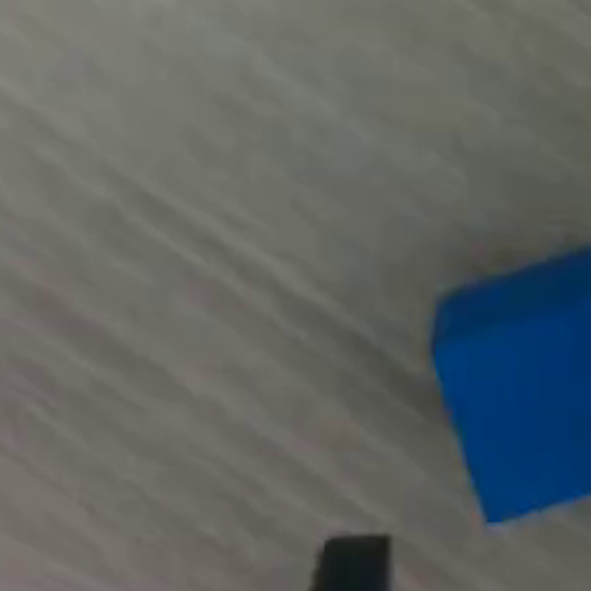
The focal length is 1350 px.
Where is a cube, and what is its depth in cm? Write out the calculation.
Location: (549, 401)
Edge pixels: (509, 274), (580, 497)
Apparent size = sqrt((580 - 509)^2 + (497 - 274)^2) = 234 px
Actual size ≈ 3.2 cm
Distance from the camera = focal length * actual size / apparent size = 1350 * 3.2 / 234 = 18.5 cm
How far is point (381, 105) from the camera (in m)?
0.195
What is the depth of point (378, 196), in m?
0.197
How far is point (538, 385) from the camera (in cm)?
17.4
